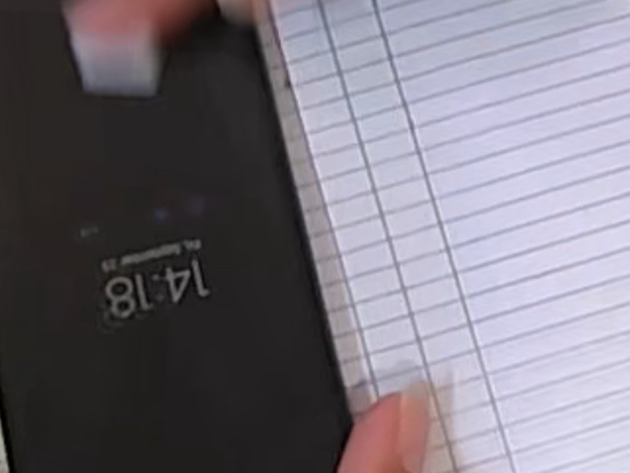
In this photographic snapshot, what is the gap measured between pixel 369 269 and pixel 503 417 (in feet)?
0.152

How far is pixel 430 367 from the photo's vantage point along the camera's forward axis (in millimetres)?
250

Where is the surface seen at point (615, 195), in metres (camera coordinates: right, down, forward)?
(0.070, -0.010, 0.252)

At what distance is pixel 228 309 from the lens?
25.2 centimetres

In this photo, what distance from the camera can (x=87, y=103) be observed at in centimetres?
26.4

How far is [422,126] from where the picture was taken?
26.3 centimetres

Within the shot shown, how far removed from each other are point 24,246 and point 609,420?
0.138 meters

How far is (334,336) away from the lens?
25.5cm

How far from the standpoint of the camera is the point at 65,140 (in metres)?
0.263

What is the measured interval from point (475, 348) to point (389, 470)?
0.128 feet

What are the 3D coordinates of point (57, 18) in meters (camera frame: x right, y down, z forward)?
(-0.058, -0.050, 0.267)

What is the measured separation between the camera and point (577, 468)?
23.8 centimetres

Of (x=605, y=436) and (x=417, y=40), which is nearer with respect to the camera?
(x=605, y=436)

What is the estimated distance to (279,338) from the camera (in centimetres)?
25.1

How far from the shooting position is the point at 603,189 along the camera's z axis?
253mm

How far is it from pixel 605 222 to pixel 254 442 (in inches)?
3.72

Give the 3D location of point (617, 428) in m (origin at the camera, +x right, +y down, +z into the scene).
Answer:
(0.068, 0.043, 0.239)

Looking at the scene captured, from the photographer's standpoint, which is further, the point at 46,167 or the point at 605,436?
the point at 46,167

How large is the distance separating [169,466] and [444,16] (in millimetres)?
123

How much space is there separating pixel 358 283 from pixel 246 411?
39 millimetres

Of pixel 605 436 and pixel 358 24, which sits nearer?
pixel 605 436
